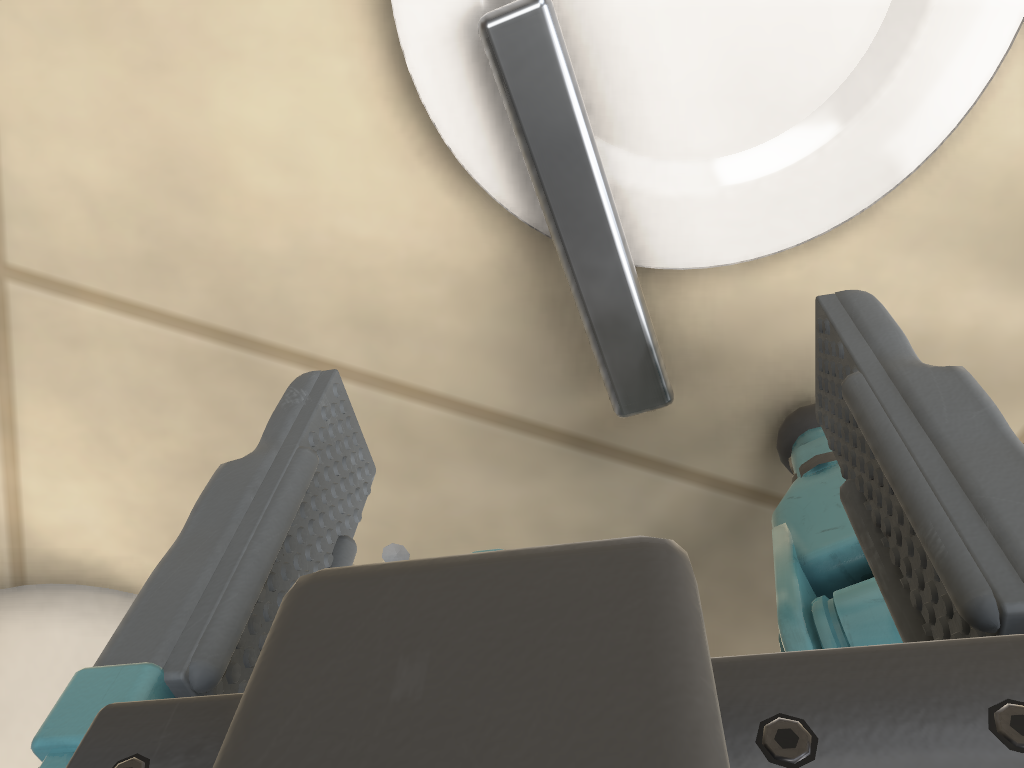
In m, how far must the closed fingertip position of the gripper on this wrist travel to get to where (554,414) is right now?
0.322

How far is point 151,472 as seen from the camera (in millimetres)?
530

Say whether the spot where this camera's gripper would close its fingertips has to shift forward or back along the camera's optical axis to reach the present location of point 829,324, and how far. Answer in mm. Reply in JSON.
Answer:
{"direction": "back", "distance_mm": 23}

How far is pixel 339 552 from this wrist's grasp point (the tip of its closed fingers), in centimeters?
5.7

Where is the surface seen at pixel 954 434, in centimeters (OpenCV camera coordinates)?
(5.9, 0.7, 10.2)

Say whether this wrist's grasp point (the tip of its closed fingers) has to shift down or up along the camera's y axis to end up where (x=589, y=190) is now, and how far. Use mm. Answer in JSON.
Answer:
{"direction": "up", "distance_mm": 94}

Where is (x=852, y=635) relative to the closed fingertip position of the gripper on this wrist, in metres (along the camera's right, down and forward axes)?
(0.098, 0.081, 0.090)

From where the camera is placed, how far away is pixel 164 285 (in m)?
0.449

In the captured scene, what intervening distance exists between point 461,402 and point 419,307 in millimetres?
70

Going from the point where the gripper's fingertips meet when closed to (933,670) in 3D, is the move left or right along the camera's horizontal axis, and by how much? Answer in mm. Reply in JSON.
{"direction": "right", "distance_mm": 23}

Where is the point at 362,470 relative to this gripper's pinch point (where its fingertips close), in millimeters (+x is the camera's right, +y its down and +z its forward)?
(-45, 17, 4)

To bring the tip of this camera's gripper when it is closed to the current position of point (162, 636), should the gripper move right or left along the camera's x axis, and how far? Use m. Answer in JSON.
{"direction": "left", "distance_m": 0.059}

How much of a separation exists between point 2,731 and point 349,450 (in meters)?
0.499

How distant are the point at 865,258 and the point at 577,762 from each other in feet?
1.385

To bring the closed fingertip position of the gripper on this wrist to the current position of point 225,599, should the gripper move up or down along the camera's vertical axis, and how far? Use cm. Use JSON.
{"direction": "down", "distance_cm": 2.9}

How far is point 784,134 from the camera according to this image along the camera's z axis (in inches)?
14.64

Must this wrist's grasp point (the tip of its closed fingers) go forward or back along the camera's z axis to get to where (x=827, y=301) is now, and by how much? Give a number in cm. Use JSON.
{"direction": "back", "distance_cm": 1.9}

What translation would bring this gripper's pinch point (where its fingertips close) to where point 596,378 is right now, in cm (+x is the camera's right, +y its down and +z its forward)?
(3.8, -0.5, 30.5)

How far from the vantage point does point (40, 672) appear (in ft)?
1.752

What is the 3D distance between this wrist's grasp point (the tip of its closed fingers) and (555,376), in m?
0.307
